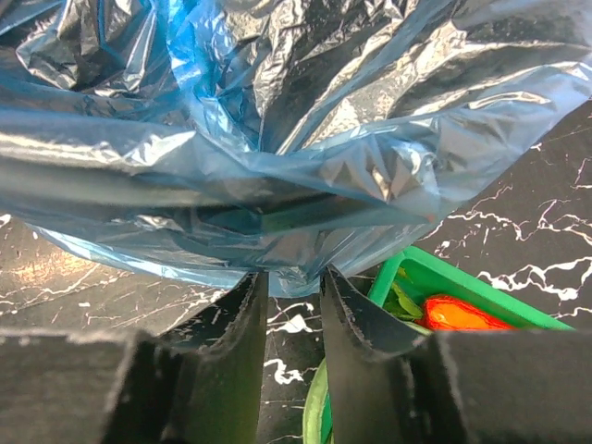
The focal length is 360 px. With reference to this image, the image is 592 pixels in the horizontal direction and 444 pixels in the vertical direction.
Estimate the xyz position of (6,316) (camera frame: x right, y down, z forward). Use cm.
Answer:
(-24.3, 7.6, 29.8)

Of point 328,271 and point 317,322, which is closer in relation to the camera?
point 328,271

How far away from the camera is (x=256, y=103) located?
0.096m

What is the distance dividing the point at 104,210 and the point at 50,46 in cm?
6.1

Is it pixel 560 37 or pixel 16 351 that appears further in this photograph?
pixel 560 37

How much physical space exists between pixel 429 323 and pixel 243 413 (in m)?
0.240

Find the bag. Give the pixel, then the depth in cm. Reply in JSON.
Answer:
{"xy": [296, 166], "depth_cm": 5.9}

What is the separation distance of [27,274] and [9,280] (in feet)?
0.046

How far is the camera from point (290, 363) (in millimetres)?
311

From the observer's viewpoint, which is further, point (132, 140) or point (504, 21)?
point (504, 21)

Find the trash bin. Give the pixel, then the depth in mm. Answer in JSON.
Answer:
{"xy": [139, 185], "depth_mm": 56}

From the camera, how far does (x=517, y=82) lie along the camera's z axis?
75 millimetres

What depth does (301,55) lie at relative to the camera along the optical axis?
0.302ft

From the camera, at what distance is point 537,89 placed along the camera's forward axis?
73 mm

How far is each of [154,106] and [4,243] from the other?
0.307 meters

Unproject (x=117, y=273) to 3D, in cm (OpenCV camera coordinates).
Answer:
(-15.9, 4.2, 31.5)

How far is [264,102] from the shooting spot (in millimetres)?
96

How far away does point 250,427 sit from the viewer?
0.288 ft

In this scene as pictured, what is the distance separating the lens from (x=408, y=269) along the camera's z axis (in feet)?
0.983
